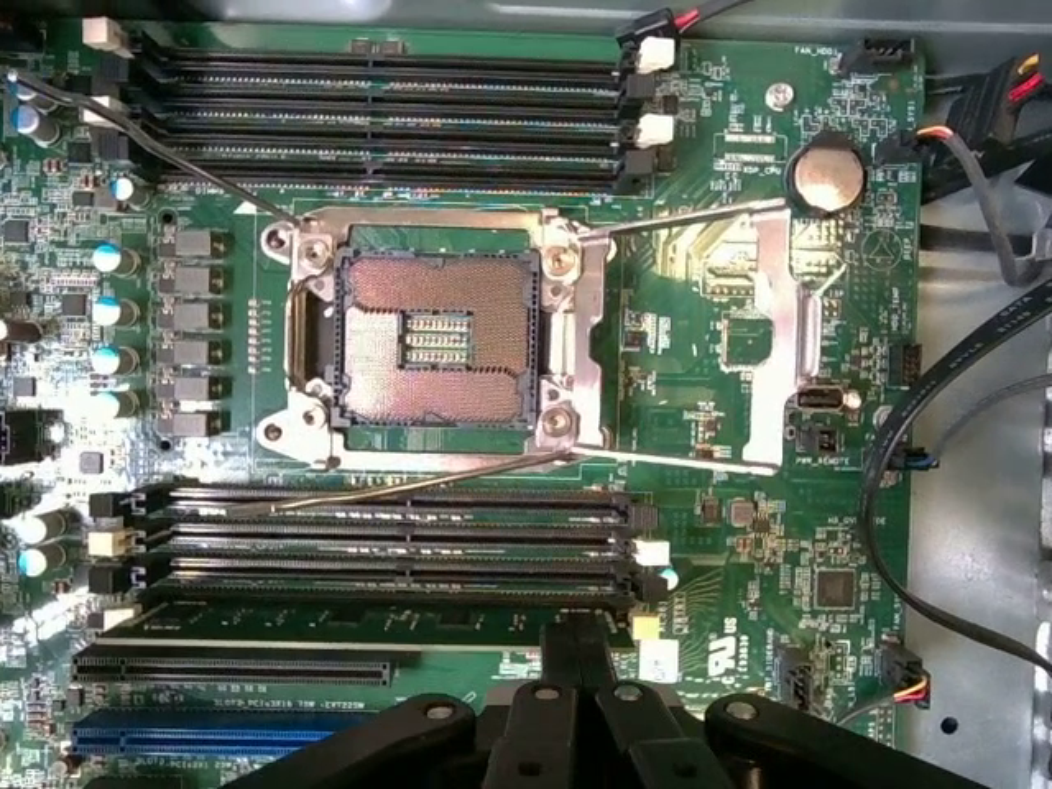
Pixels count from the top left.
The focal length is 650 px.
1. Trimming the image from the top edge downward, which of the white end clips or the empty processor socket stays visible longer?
the white end clips
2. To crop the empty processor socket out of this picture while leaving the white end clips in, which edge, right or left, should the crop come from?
left
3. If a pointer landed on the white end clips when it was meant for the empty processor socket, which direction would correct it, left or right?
left
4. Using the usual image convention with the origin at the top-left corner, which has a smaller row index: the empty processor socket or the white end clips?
the empty processor socket
